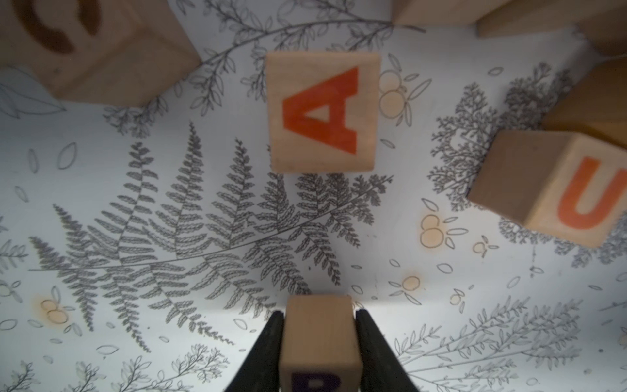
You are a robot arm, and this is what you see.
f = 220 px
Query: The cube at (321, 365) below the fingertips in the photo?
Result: yes
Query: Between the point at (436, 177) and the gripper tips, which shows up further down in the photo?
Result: the gripper tips
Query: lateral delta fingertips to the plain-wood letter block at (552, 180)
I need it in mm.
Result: right 72 mm
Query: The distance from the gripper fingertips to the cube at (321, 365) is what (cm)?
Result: 2.1 cm
